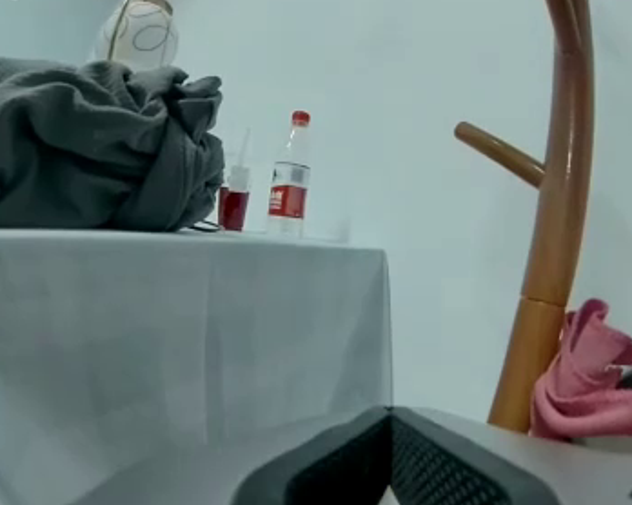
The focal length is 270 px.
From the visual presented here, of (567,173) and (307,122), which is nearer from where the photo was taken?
(567,173)

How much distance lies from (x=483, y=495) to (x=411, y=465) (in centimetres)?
3.5

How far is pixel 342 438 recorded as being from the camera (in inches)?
3.03

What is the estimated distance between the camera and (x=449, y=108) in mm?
484

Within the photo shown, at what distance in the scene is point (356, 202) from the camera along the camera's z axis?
570mm

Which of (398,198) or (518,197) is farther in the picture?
(398,198)

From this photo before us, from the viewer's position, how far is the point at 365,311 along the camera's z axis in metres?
0.47

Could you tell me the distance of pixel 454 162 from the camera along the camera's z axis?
47.2 centimetres

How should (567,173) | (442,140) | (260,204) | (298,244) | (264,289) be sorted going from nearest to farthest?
1. (567,173)
2. (264,289)
3. (298,244)
4. (442,140)
5. (260,204)

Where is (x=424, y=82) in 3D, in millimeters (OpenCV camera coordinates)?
(214, -375, 516)

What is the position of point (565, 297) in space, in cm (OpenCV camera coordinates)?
(14.7, 2.5, 11.9)

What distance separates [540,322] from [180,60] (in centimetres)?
144.3

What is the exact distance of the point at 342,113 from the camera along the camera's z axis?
608mm

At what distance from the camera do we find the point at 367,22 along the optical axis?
0.60 metres

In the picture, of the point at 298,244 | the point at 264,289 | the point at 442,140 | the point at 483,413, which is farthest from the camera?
the point at 442,140

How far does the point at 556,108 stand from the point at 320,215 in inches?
19.83

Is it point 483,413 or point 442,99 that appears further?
point 442,99

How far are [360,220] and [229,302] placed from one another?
0.39 meters

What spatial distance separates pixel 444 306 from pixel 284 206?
1.096 ft

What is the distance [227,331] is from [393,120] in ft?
1.72

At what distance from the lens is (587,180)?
0.12m

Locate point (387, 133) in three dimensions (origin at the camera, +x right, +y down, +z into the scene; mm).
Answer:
(143, -256, 548)

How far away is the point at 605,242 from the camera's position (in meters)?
0.30
